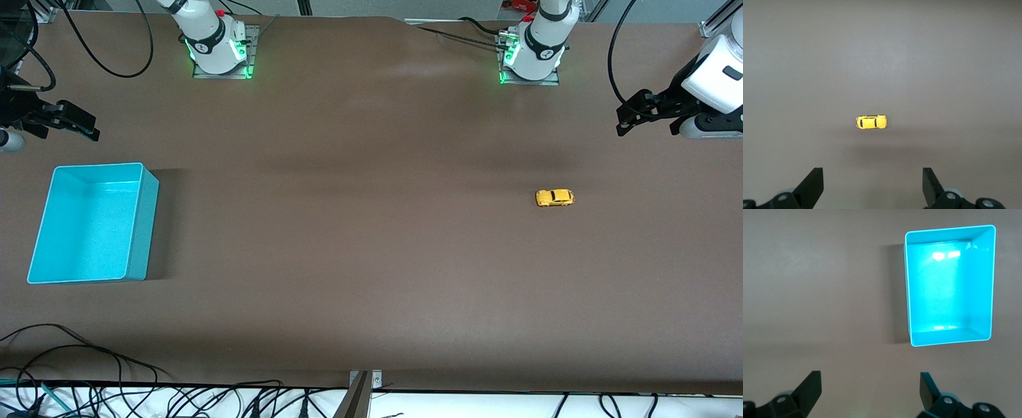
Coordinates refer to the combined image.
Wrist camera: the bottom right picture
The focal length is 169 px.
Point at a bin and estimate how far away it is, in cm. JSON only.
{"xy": [908, 287], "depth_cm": 49.2}
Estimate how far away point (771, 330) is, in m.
0.58
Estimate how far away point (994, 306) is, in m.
0.58
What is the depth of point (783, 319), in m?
0.58
